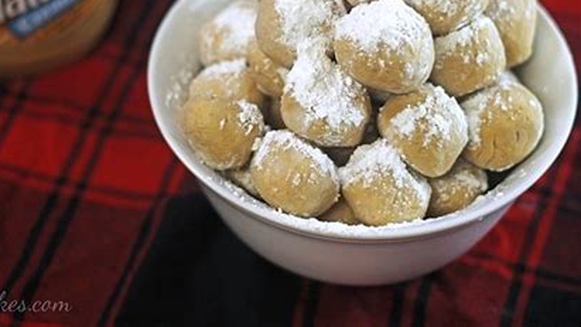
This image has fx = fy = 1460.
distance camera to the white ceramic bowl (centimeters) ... 49
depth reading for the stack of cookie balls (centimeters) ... 50
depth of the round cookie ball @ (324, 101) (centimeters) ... 50
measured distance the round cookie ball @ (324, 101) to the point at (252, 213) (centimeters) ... 5
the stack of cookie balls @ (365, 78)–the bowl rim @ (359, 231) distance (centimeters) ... 5
